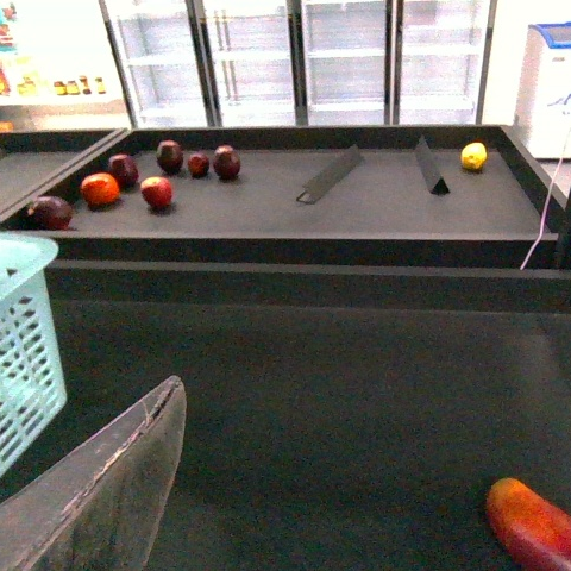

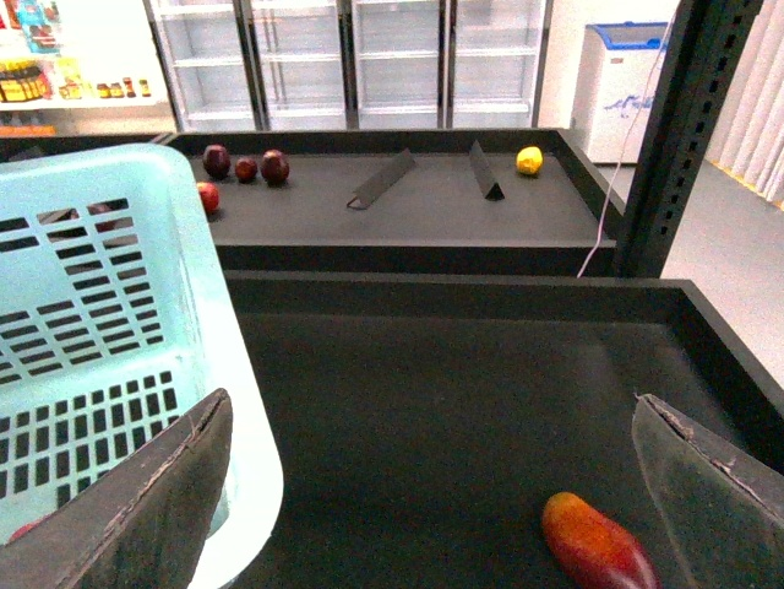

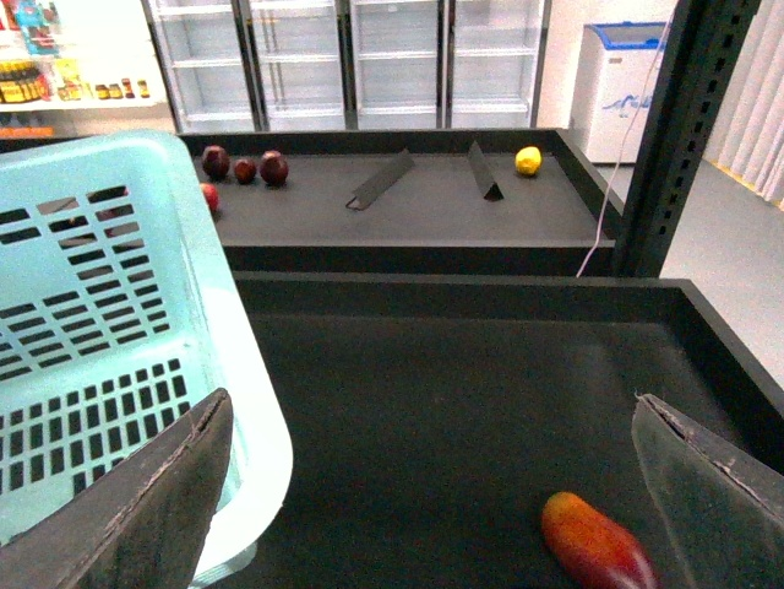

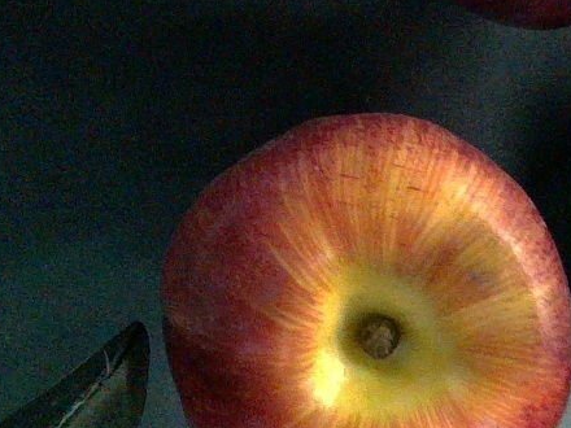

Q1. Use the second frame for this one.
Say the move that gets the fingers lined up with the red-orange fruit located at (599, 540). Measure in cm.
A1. right by 17.7 centimetres / down by 33.4 centimetres

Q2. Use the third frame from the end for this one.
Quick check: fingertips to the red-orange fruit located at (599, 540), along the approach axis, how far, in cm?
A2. 19.3 centimetres

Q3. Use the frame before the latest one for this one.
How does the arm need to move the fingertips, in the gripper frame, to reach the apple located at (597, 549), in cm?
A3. right by 17.3 centimetres / down by 33.6 centimetres / forward by 18.5 centimetres

